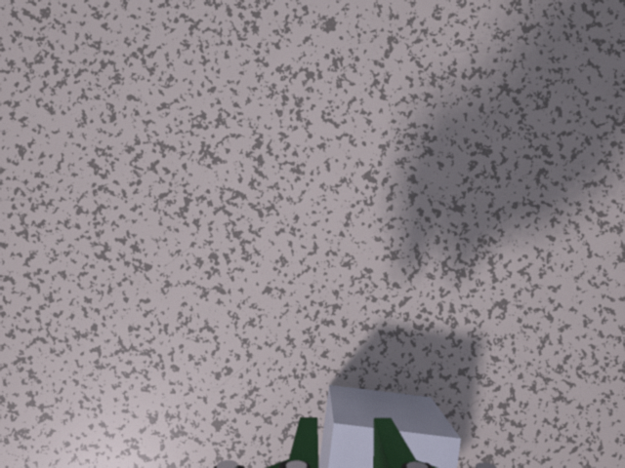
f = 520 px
Q1. Sideways and up-down adjustment to point the claw at point (411,258)?
(A) 4 cm to the left; 5 cm down
(B) 4 cm to the left; 5 cm up
(C) 4 cm to the right; 5 cm down
(D) 4 cm to the right; 5 cm up
A1. D

Q2. How far does the TCP still need to travel forward to reach the level of the cube?
(A) 12 cm
(B) 4 cm
(C) 22 cm
(D) 7 cm
A2. B

Q3. depth of point (143,205)
(A) 36 cm
(B) 81 cm
(C) 24 cm
(D) 54 cm
A3. C

Q4. Distance from the jaw tips to point (337,58) along the approach axis?
(A) 19 cm
(B) 13 cm
(C) 9 cm
(D) 28 cm
A4. C

Q5. Could you tell me how far to the left or right point (143,205) is from the fingers?
(A) 9 cm to the left
(B) 9 cm to the right
A5. A

